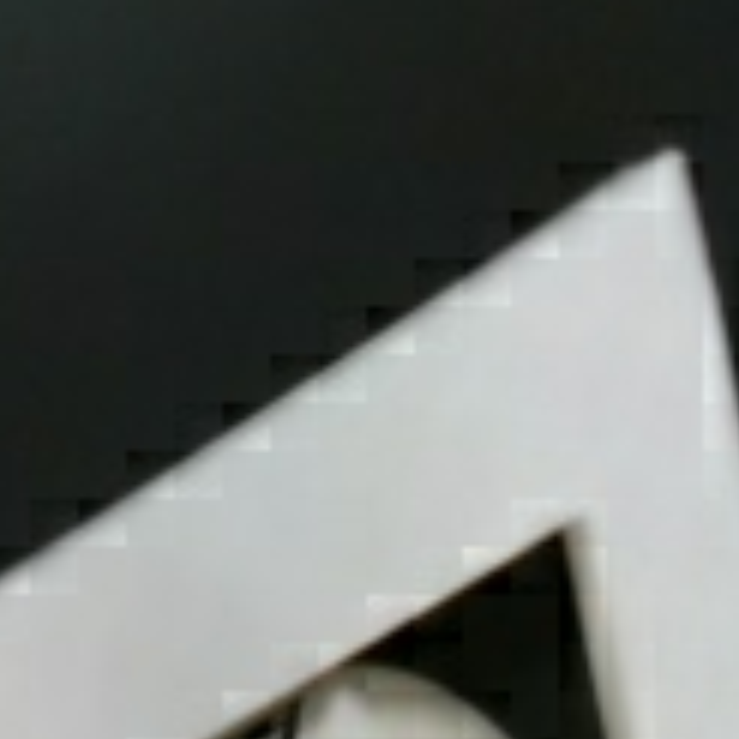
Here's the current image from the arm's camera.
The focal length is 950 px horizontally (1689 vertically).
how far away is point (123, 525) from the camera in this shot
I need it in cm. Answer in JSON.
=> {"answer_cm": 12.6}
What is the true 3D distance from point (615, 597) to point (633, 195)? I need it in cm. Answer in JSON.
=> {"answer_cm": 2.9}
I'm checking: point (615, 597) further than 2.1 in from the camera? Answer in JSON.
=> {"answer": true}
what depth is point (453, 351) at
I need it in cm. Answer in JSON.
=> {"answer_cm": 12.5}
